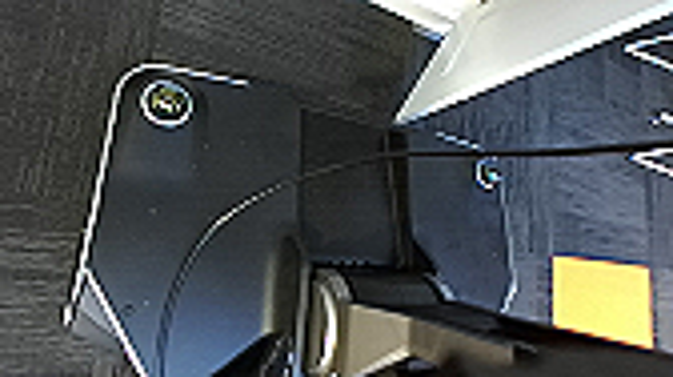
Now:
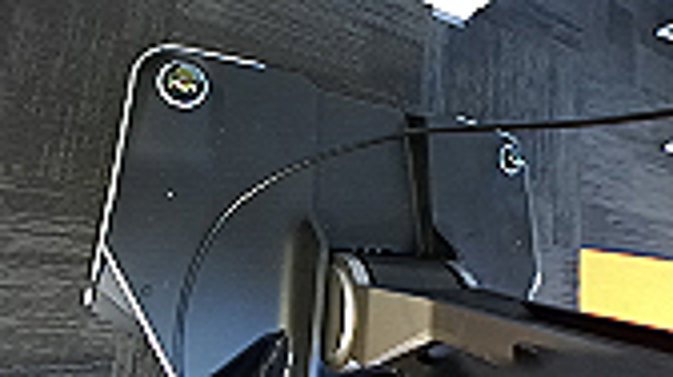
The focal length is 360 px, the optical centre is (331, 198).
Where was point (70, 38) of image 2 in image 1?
[50, 49]
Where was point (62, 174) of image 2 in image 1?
[40, 188]
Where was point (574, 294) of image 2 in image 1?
[548, 300]
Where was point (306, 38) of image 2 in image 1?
[290, 53]
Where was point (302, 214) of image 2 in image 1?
[285, 230]
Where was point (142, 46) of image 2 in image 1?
[124, 61]
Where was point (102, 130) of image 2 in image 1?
[82, 142]
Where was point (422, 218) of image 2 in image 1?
[402, 232]
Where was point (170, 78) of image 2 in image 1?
[154, 98]
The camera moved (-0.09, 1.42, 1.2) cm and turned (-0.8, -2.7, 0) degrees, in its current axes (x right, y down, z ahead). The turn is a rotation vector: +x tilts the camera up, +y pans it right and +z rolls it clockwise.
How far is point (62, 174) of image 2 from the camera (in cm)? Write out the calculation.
Match in image 1: (40, 188)
Lens distortion: small
With the camera's turn undone = (40, 188) rotated by (0.8, 2.7, 0) degrees = (67, 183)
Parallax in y = 183 − 174 = 9 px, too small to triangulate
Depth by eye ≈ 58.7 cm
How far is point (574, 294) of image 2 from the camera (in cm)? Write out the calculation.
Match in image 1: (548, 300)
Lens distortion: small
With the camera's turn undone = (548, 300) rotated by (0.8, 2.7, 0) degrees = (571, 298)
Parallax in y = 298 − 294 = 4 px, too small to triangulate
Depth by eye ≈ 111.9 cm
